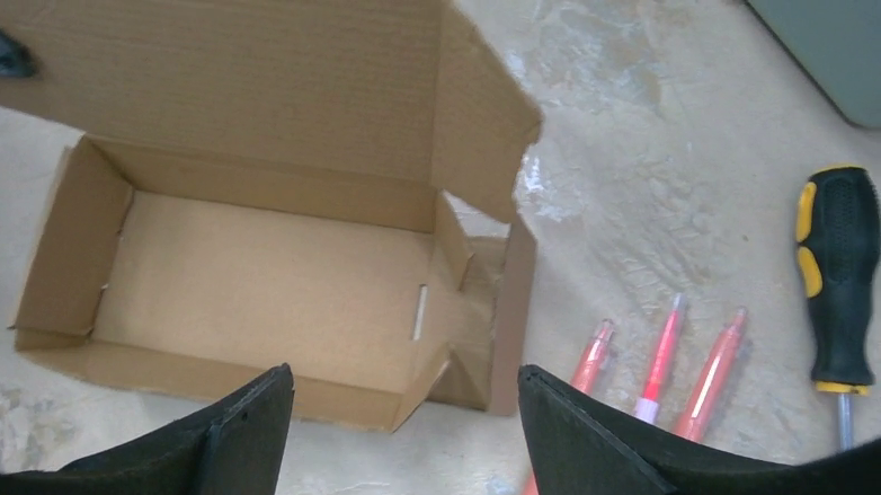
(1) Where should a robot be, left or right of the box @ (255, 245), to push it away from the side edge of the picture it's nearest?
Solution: left
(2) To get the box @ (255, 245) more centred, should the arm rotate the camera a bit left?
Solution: yes
